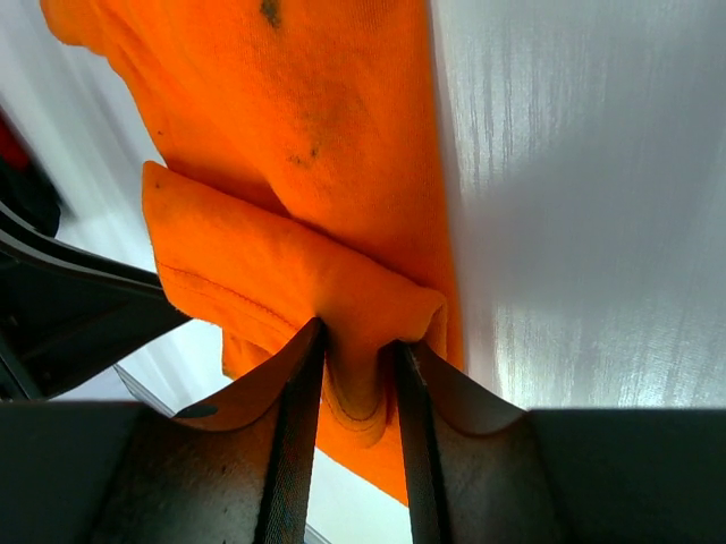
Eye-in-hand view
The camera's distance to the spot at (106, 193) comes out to 30 centimeters.
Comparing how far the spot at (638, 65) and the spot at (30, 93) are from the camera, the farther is the spot at (30, 93).
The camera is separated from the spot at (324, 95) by 11 centimeters.
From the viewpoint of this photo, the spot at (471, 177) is 11 centimeters away.
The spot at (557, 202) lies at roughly 10 centimeters from the camera.
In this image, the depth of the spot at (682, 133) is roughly 8 centimeters.
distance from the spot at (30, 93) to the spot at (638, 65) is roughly 35 centimeters
